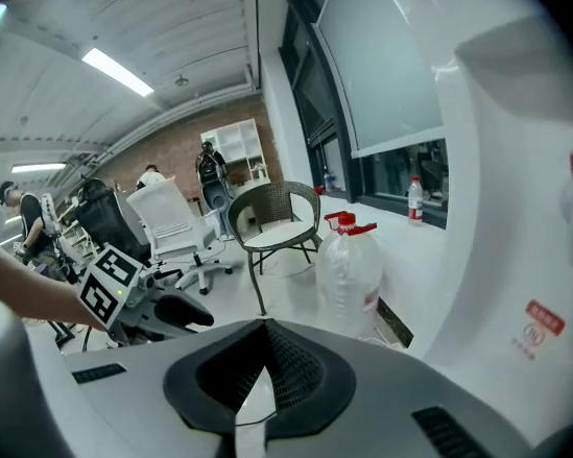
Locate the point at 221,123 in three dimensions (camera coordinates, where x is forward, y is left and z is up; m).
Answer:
(2.723, 1.257, 2.159)

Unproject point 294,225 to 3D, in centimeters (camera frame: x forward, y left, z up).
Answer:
(97.6, -5.2, 2.0)

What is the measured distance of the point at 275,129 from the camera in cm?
252.2

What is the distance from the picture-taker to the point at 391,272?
55.7cm

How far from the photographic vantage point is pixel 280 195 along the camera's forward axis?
1.092 metres

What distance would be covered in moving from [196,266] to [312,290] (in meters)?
1.074

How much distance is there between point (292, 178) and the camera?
7.099 ft

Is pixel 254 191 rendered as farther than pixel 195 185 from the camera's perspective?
No

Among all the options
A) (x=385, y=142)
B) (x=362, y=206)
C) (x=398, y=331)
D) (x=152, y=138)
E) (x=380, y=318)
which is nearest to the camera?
(x=398, y=331)

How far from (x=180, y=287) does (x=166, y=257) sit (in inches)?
13.45

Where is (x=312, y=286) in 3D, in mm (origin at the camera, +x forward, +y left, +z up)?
(1001, -177, -378)

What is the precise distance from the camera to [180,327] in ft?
0.552

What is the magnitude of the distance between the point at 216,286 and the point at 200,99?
10.475ft

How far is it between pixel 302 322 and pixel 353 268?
457mm

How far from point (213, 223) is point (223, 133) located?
2.250 meters

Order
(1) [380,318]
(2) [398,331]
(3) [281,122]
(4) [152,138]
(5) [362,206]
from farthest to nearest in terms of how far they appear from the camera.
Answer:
(4) [152,138] > (3) [281,122] > (5) [362,206] > (1) [380,318] > (2) [398,331]

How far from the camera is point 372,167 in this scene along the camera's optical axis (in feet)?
3.823

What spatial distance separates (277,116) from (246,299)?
2.332 meters

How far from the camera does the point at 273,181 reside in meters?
3.217

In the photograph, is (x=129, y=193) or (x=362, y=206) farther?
(x=129, y=193)

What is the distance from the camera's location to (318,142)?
5.612ft

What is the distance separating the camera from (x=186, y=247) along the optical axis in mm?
992
